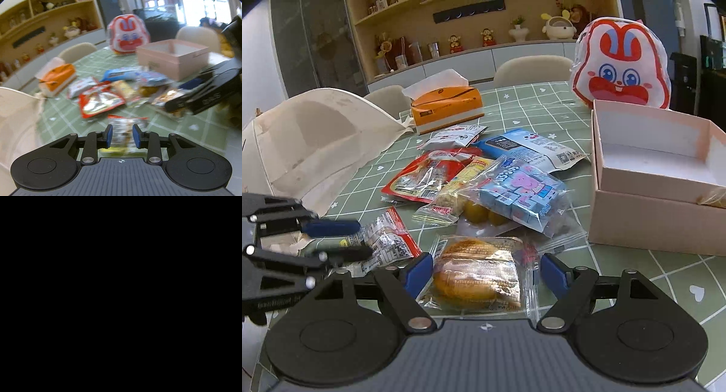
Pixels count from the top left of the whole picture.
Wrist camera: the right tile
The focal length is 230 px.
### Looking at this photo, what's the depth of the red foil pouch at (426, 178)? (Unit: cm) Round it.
about 27 cm

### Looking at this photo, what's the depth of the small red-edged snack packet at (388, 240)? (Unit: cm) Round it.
about 18 cm

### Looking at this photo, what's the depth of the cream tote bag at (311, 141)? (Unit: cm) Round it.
about 41 cm

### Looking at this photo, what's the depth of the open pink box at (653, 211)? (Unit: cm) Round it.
about 13 cm

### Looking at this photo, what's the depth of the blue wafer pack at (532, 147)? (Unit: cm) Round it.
about 28 cm

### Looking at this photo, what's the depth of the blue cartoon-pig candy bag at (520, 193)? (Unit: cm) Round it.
about 18 cm

